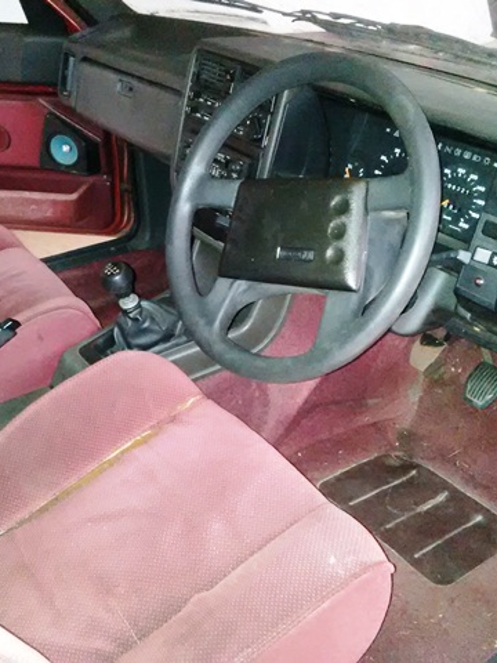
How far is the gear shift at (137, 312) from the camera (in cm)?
122.5
